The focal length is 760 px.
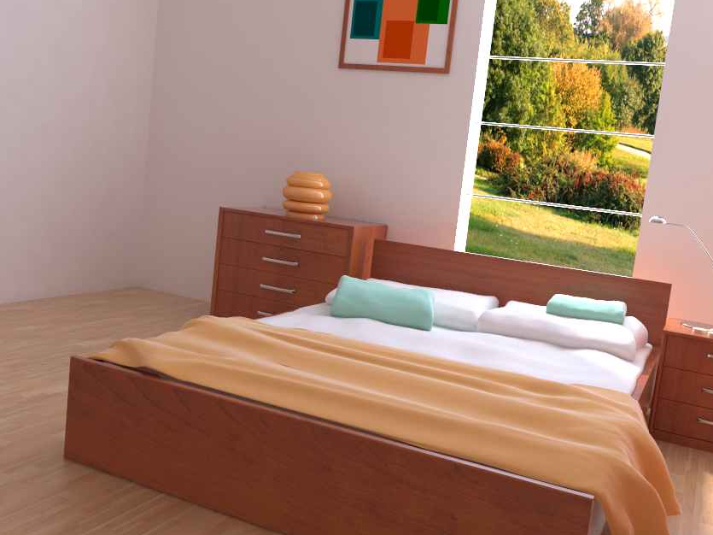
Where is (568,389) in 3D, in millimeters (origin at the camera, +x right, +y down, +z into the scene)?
(595, 341, 2122)

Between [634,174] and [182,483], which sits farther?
[634,174]

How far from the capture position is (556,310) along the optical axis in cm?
311

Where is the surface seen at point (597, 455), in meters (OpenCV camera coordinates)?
(0.54, 0.42, 1.69)

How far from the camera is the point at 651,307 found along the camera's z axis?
330cm

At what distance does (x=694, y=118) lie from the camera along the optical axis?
340 centimetres

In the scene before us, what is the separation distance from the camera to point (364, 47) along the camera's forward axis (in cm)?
408

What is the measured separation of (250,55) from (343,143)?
808mm

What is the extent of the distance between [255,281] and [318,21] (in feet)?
4.88

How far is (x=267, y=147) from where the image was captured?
14.4ft

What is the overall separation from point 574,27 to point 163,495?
4779 millimetres

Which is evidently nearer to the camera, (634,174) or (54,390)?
(54,390)

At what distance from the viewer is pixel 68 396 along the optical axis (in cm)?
214

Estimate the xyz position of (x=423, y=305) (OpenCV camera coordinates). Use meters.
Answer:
(0.26, 0.15, 2.99)

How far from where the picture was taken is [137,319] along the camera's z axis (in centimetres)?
398

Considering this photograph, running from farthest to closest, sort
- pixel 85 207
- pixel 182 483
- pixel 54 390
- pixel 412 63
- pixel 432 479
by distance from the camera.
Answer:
pixel 85 207, pixel 412 63, pixel 54 390, pixel 182 483, pixel 432 479

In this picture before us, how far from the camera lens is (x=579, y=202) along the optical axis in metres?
5.66

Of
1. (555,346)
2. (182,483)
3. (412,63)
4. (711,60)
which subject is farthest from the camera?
(412,63)

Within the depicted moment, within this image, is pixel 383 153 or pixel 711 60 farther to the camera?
pixel 383 153

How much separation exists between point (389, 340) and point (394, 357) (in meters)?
0.36

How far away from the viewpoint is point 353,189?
4173 mm

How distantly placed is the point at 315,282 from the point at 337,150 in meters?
0.81

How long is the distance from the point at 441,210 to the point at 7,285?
7.59 ft
